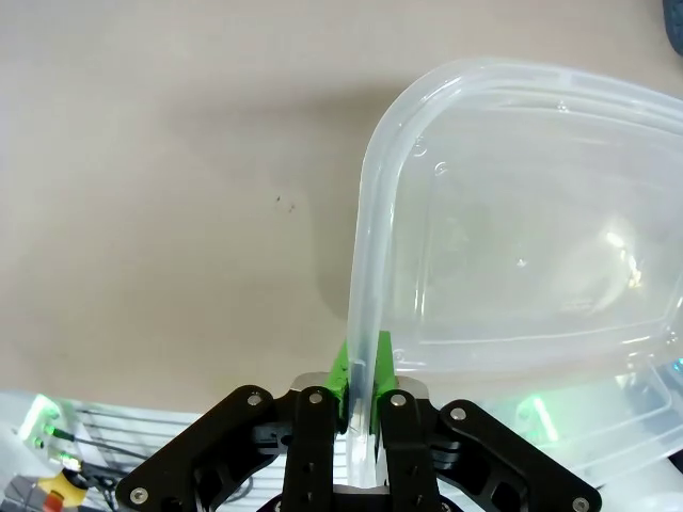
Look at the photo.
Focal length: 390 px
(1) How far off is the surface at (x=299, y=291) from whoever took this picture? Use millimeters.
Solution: 219 mm
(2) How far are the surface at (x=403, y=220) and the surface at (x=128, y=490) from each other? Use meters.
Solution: 0.168 m
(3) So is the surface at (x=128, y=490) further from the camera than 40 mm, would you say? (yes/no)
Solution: Yes
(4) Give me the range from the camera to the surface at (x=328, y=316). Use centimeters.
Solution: 22.7 cm
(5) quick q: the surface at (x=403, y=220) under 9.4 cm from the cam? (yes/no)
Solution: No
